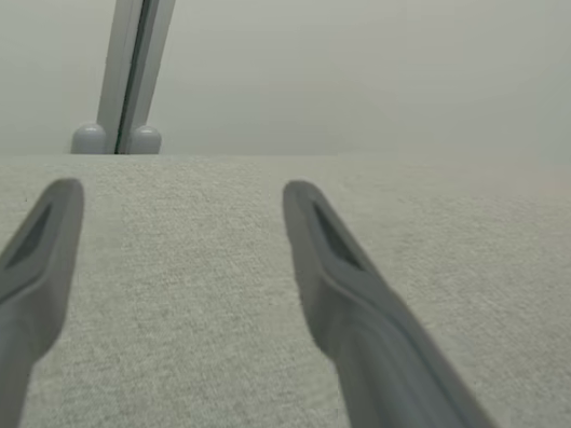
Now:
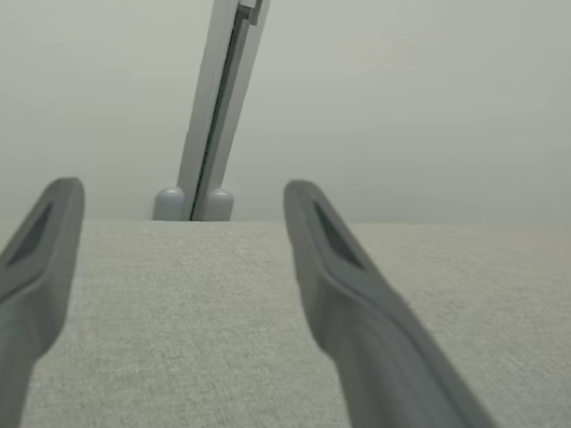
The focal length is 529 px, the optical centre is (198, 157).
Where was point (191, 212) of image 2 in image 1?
[115, 147]
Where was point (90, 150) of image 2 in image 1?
out of view
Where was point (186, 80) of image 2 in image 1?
out of view
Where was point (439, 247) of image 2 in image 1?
[391, 176]
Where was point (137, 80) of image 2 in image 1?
out of view
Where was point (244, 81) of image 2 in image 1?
out of view
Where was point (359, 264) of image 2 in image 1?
on the gripper
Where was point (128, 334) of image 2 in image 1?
hidden
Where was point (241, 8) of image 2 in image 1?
out of view
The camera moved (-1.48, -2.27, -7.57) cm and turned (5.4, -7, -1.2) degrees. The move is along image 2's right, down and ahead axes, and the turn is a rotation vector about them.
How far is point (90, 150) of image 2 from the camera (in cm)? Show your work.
Same point in image 1: out of view, so can't triangulate
Depth ~ 66.0 cm
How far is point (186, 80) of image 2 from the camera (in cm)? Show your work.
Same point in image 1: out of view, so can't triangulate
Depth ~ 65.0 cm
